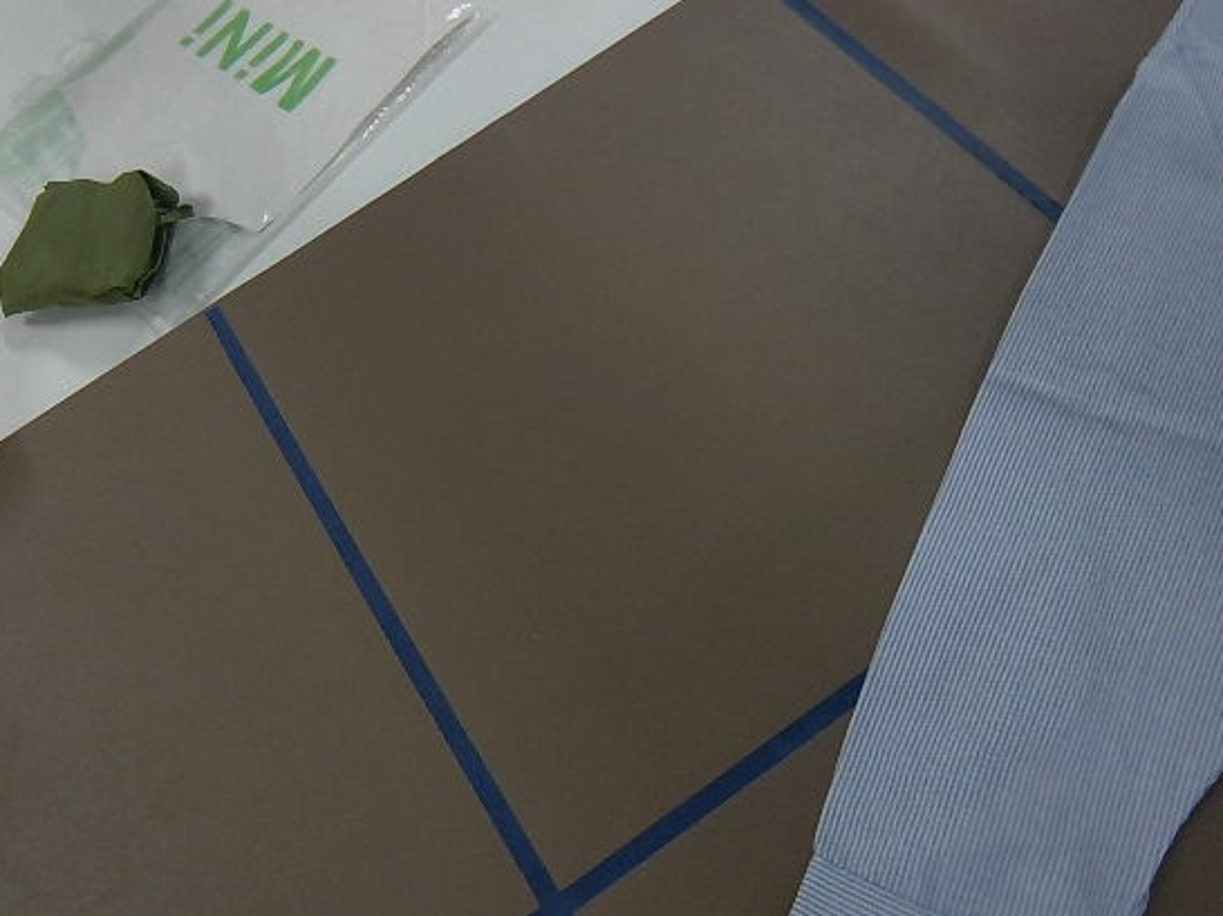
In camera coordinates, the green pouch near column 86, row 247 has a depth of 76.0 centimeters.
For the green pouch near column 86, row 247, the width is 12.5 centimeters.
